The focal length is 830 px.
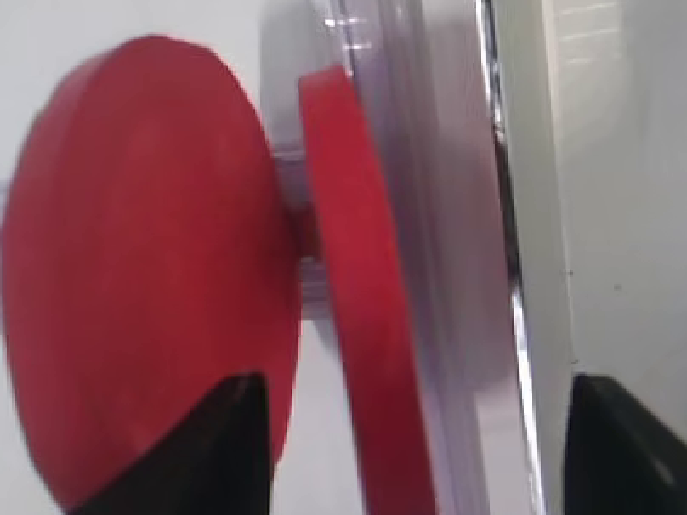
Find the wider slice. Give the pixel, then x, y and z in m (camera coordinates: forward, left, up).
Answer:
(145,305), at (0.116, 0.027, -0.006)

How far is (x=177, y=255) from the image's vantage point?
125mm

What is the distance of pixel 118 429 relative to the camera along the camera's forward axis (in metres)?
0.108

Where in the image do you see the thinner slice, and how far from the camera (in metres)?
(366,356), 0.098 metres

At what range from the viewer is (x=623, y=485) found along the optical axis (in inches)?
3.59

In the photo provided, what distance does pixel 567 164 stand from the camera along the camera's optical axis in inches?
6.34

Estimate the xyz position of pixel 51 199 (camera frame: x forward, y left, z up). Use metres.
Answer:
(0.102, 0.034, 0.007)

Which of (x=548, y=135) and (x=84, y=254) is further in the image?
(x=548, y=135)

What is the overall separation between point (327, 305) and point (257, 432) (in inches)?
2.79

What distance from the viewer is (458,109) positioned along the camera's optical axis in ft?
0.528

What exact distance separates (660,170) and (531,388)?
0.175ft

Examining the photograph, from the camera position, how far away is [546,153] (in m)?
0.161

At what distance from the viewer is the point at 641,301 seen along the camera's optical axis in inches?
6.58

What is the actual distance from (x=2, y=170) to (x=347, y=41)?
0.276 feet

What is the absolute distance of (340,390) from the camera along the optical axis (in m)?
0.192

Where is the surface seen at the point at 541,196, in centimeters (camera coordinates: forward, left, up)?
(16.3, -4.0, 1.2)

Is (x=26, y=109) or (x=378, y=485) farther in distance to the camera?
(x=26, y=109)

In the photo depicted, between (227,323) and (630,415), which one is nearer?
(630,415)
